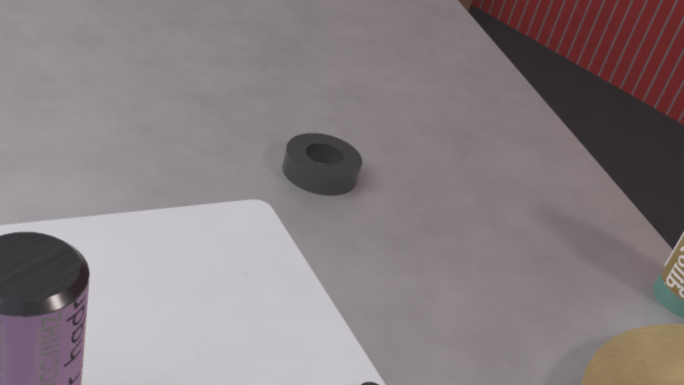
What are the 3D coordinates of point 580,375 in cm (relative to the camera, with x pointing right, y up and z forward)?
(16.2, -12.5, 58.9)

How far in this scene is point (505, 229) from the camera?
715 mm

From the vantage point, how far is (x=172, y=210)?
2.080 ft

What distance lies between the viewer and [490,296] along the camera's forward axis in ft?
2.091

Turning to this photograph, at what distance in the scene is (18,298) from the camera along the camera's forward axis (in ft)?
1.131

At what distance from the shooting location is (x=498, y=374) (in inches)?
22.47

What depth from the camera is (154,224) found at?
615 millimetres

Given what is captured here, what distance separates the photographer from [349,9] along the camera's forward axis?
3.365ft

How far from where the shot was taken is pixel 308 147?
71.7 cm

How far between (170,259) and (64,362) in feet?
0.714

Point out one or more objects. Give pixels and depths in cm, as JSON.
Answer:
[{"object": "can", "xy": [22, 343], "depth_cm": 35.2}]

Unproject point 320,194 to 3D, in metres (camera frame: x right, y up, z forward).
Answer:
(-0.018, -0.002, 0.695)
